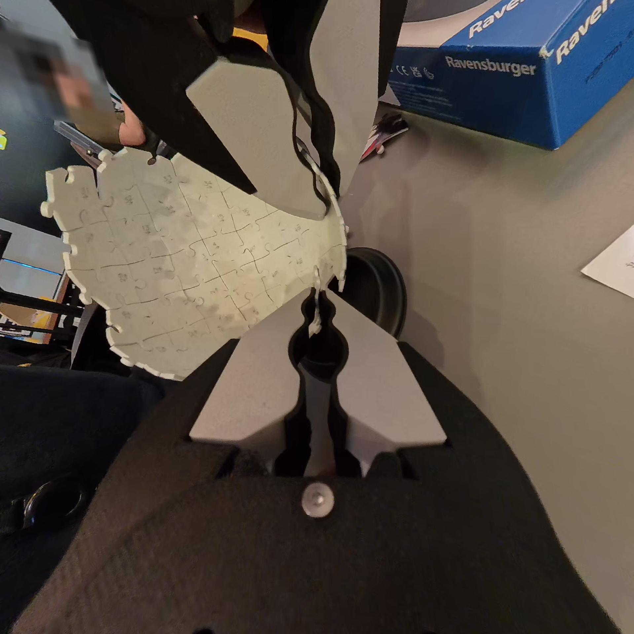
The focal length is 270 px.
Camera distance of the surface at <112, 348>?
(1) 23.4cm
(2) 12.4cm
2
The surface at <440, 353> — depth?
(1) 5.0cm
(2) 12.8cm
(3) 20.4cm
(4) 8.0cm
2
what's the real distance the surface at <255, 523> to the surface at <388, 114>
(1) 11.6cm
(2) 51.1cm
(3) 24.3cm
3
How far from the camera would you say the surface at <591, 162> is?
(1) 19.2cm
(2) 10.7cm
2
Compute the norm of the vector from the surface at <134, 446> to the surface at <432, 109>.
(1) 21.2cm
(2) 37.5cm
1
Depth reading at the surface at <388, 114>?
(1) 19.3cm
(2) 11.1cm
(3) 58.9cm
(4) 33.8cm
1
